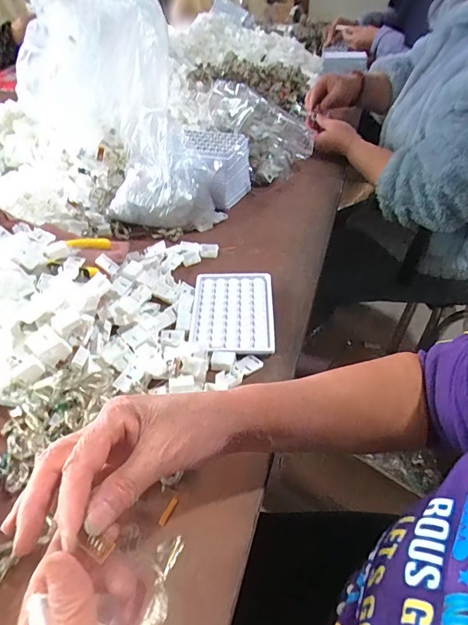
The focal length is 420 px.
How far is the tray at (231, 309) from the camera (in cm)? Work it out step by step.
Opposite edges: (191, 314), (273, 314)
Actual size ≈ 9.7 cm
Apparent size = 273 − 191 = 82 px
Distance from the camera = focal length × actual size / apparent size = 420 × 9.7 / 82 = 49.7 cm
